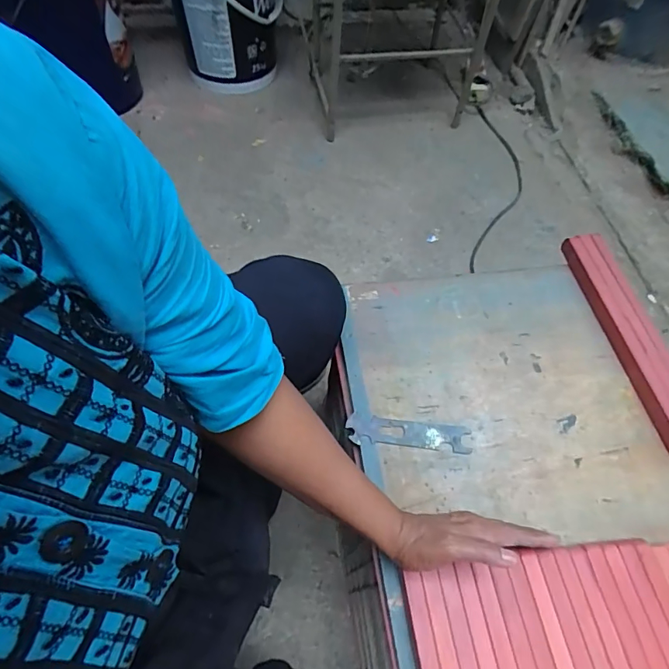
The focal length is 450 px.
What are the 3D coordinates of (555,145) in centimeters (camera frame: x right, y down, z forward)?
(63.8, -54.6, 130.4)

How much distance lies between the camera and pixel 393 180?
1137 mm

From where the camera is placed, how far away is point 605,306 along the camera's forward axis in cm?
59.2

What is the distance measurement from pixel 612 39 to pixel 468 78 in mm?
485

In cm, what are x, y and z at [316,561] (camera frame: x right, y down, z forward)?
(-2.9, 36.1, 71.7)

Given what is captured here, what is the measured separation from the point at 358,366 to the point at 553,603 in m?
0.30

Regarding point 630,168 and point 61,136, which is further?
point 630,168

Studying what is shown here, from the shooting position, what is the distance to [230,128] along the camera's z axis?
48.44 inches

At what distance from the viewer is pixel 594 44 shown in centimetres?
149.1

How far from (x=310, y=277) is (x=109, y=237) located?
29.8cm

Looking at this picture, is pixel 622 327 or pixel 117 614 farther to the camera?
pixel 622 327

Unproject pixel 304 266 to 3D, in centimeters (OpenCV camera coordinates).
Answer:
(-3.1, -7.2, 47.5)

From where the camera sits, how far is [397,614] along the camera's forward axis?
414mm

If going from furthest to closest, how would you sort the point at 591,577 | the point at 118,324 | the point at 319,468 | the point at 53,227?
the point at 591,577
the point at 319,468
the point at 118,324
the point at 53,227

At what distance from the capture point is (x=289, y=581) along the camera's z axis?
2.320 feet

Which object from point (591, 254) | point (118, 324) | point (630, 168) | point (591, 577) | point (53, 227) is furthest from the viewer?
point (630, 168)

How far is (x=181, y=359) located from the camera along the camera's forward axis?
0.860ft

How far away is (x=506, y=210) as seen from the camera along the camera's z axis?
1.14 metres

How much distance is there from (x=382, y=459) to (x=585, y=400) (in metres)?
0.26

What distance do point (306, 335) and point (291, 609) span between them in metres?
0.45

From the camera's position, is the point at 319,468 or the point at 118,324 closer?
the point at 118,324

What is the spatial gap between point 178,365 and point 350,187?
940mm

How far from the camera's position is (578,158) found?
4.238ft
